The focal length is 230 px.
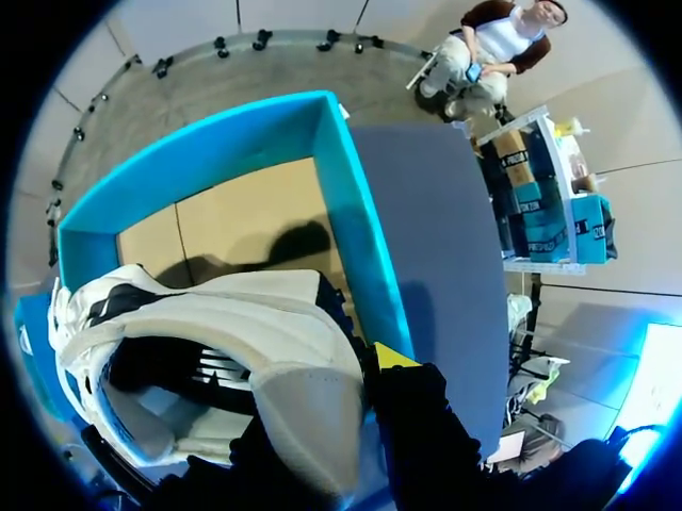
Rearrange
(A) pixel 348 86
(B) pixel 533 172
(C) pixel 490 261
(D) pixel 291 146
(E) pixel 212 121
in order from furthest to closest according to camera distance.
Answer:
(A) pixel 348 86
(B) pixel 533 172
(C) pixel 490 261
(D) pixel 291 146
(E) pixel 212 121

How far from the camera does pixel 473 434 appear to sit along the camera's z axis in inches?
15.89

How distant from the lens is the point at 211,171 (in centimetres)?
21.2

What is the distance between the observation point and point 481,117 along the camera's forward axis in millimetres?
1365

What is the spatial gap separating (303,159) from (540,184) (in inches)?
46.13

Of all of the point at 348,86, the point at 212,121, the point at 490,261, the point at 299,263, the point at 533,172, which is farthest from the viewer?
the point at 348,86

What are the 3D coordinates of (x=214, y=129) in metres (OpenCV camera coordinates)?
(-0.124, -0.116, 0.141)

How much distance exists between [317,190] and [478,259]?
307 mm

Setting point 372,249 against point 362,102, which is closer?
point 372,249

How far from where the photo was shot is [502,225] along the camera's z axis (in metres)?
1.12

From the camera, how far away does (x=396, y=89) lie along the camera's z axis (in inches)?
45.90

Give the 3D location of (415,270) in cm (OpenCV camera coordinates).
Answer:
(9.0, 1.4, 33.6)

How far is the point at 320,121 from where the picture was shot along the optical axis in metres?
0.20

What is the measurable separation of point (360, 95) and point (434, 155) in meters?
1.13

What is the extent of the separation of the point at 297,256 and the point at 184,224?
172mm

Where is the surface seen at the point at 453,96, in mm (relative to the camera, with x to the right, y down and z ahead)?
(656, -1122, 1106)

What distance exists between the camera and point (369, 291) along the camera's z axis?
221 mm

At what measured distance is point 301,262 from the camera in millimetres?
285

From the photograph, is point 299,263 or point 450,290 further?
point 450,290

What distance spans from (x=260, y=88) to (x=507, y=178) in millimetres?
1493

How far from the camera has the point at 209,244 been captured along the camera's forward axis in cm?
25.1

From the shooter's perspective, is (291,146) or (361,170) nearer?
(361,170)

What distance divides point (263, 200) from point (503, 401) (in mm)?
721
